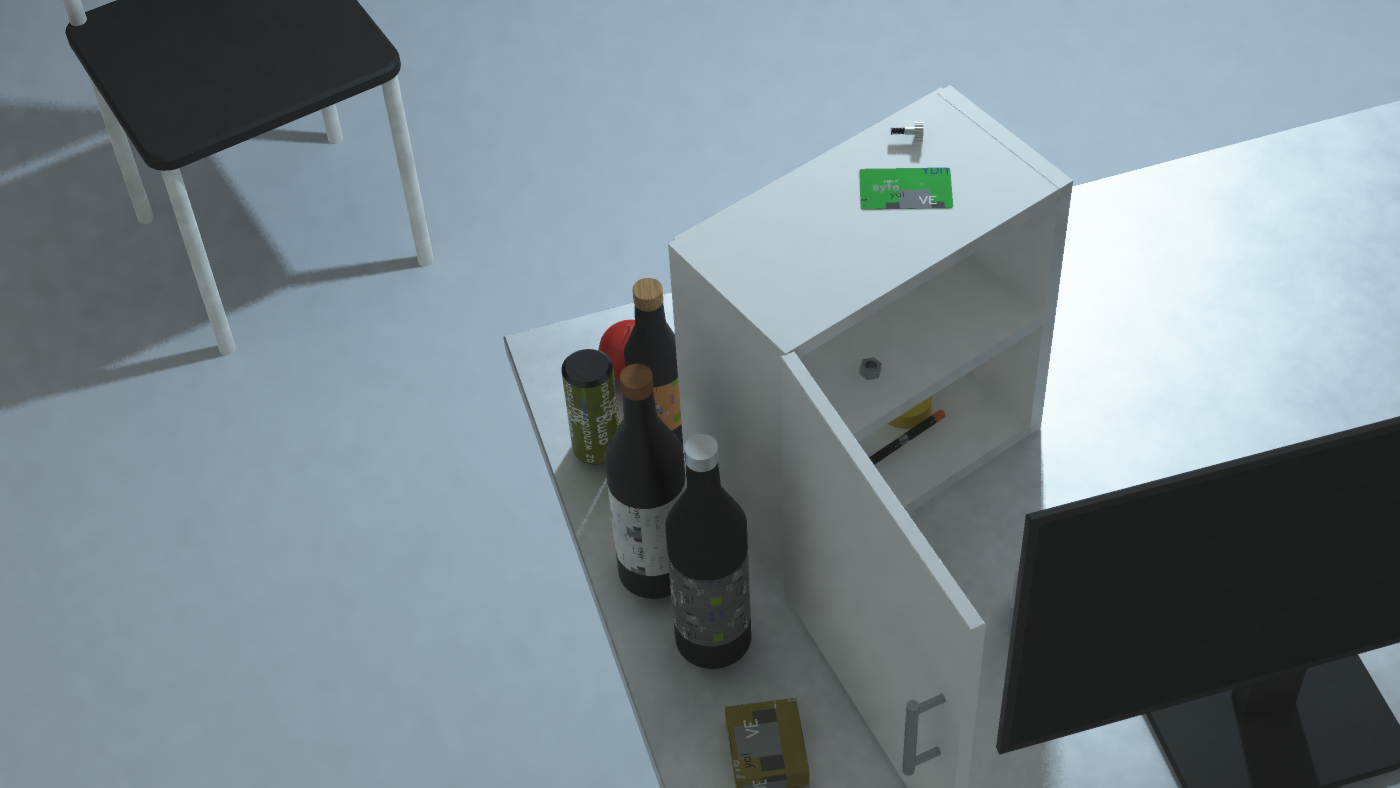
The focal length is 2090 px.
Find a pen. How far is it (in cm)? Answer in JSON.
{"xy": [907, 436], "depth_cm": 220.6}
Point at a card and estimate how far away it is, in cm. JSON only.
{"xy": [905, 188], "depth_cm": 196.5}
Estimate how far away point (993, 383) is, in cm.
224.3
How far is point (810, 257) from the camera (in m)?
1.91
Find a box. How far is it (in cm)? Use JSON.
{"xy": [767, 745], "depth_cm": 197.1}
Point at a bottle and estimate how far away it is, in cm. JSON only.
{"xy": [642, 486], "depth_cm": 197.6}
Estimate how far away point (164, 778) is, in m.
3.04
